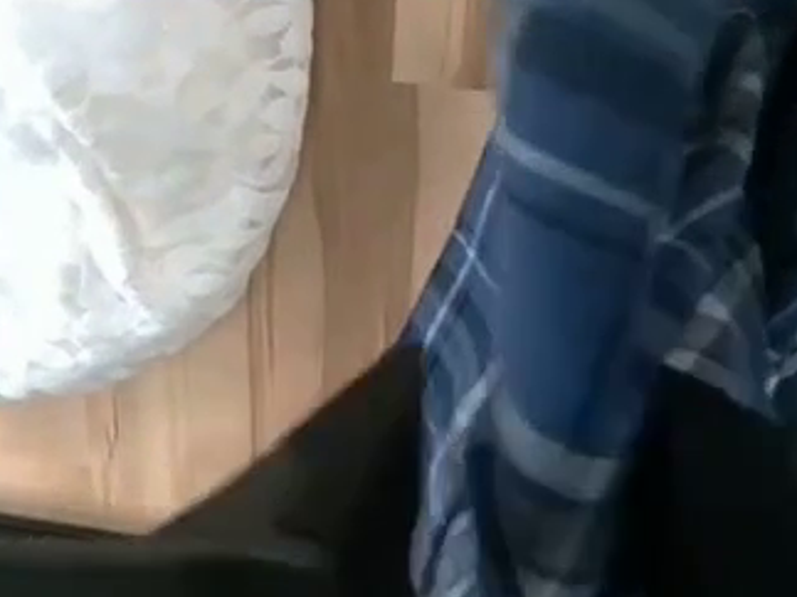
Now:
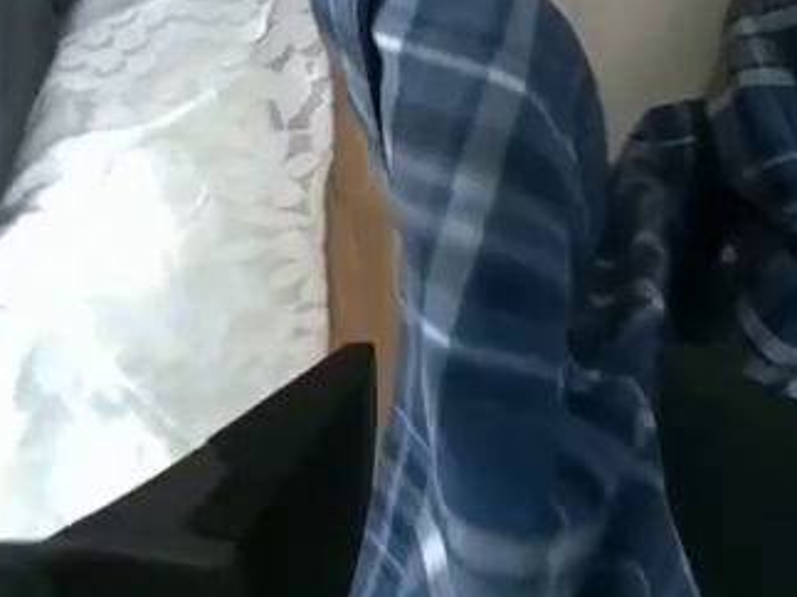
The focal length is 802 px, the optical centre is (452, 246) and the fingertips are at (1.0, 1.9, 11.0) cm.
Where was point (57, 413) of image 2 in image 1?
out of view
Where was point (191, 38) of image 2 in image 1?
out of view
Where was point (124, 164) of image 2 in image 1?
out of view
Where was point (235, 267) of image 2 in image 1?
out of view
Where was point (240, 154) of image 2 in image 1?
out of view
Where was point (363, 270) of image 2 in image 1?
[359, 44]
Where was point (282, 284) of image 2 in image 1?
[259, 31]
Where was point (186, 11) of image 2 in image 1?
out of view
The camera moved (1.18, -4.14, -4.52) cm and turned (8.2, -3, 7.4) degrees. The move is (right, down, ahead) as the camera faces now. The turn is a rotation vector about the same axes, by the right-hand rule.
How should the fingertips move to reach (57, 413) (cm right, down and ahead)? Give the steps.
Same point in image 1: out of view, so can't triangulate
Depth by eye ≈ 31.5 cm
Right of the camera = (x - centre x) · depth / focal length = (57 - 452) · 31.5 / 802 = -15.5 cm
Down from the camera = (y - centre y) · depth / focal length = (413 - 246) · 31.5 / 802 = 6.6 cm
From the fingertips = (right, down, depth) - fingertips = (-15.5, 6.6, 31.5) - (1.0, 1.9, 11.0) = (-16.5, 4.7, 20.5) cm
Between the fingers? no
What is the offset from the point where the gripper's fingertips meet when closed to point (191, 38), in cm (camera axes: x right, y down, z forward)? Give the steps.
Same point in image 1: out of view, so can't triangulate
Depth by eye ≈ 31.0 cm
Right of the camera = (x - centre x) · depth / focal length = (191 - 452) · 31.0 / 802 = -10.1 cm
Down from the camera = (y - centre y) · depth / focal length = (38 - 246) · 31.0 / 802 = -8.0 cm
From the fingertips = (right, down, depth) - fingertips = (-10.1, -8.0, 31.0) - (1.0, 1.9, 11.0) = (-11.1, -9.9, 20.0) cm
Between the fingers? no
